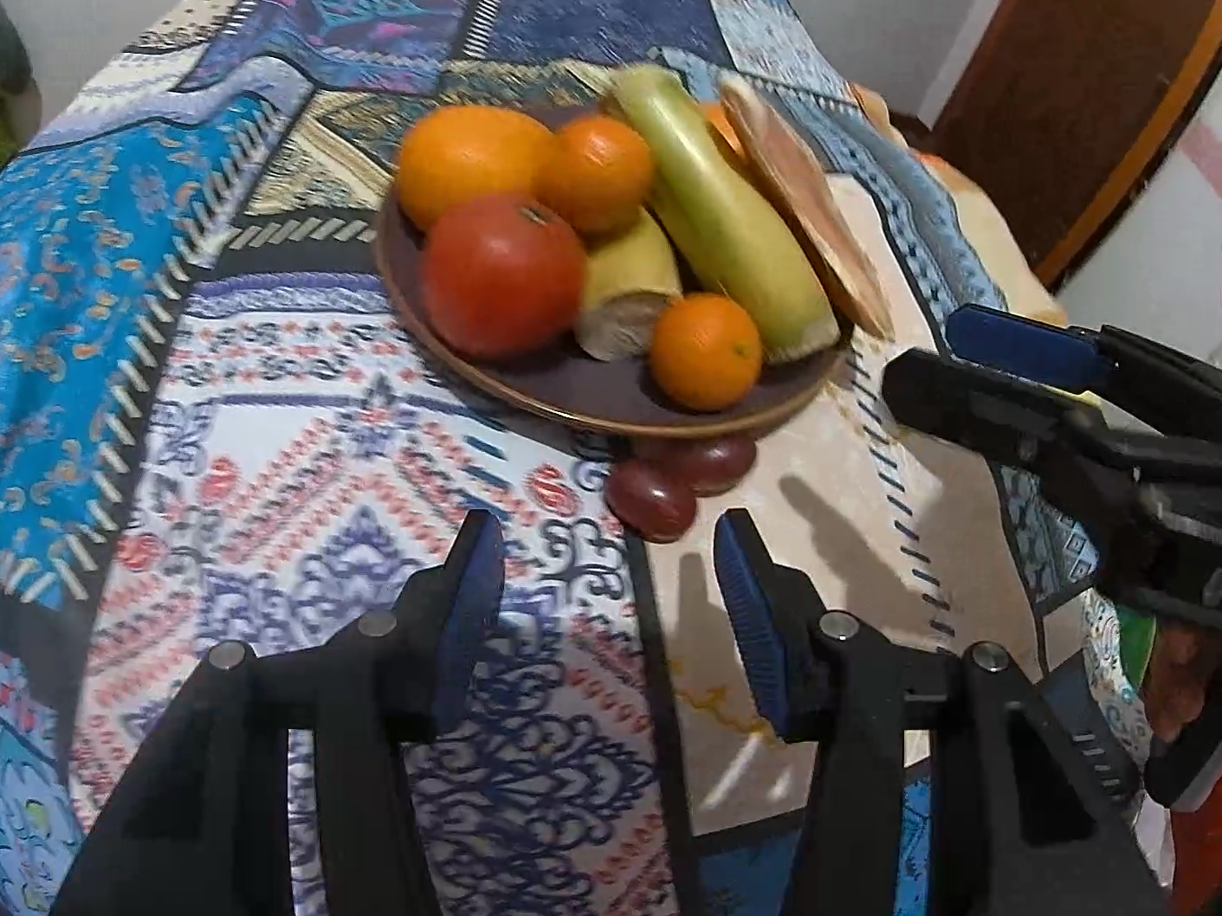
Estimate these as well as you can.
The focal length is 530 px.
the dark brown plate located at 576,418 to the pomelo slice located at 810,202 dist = 10.5 cm
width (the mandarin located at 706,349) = 3.4 cm
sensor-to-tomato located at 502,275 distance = 13.1 cm
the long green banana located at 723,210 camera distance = 15.7 cm
